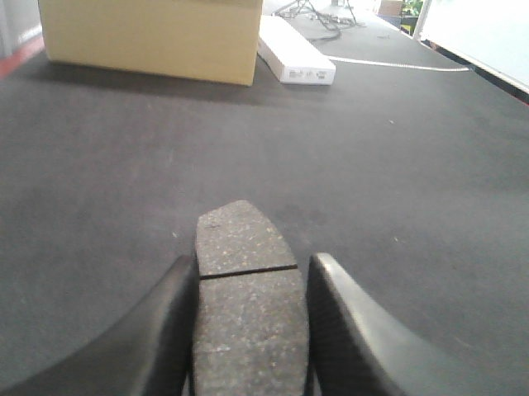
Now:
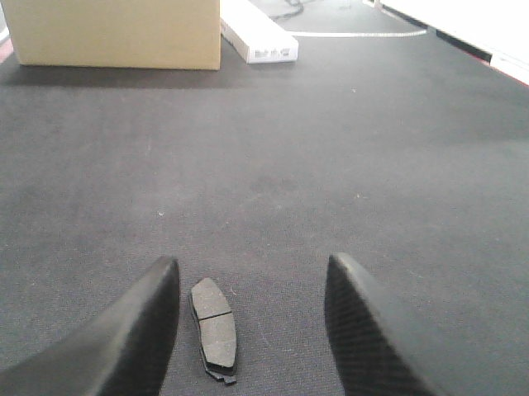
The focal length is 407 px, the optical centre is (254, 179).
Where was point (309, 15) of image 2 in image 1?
[347, 41]
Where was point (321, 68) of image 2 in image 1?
[357, 95]
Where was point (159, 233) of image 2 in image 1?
[171, 256]
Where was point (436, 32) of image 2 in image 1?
[477, 70]
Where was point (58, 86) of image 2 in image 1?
[84, 86]
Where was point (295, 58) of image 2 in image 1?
[331, 81]
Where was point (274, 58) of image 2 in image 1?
[308, 80]
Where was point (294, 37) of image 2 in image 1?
[331, 61]
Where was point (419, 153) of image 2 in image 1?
[463, 197]
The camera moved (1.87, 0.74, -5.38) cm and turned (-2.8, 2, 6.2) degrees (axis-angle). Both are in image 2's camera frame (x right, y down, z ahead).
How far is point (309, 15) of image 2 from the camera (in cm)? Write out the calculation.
Same point in image 1: (347, 41)
Lens distortion: small
With the camera's turn undone = (347, 41) rotated by (2.8, -2, -6.2) degrees = (317, 11)
Disparity in x = 317 - 309 = 8 px, too small to triangulate
Depth ≈ 154.7 cm
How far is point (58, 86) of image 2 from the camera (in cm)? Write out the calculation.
Same point in image 1: (84, 86)
Lens distortion: small
With the camera's turn undone = (84, 86) rotated by (2.8, -2, -6.2) degrees = (55, 84)
Disparity in x = 55 - 58 = -3 px, too small to triangulate
Depth ≈ 85.7 cm
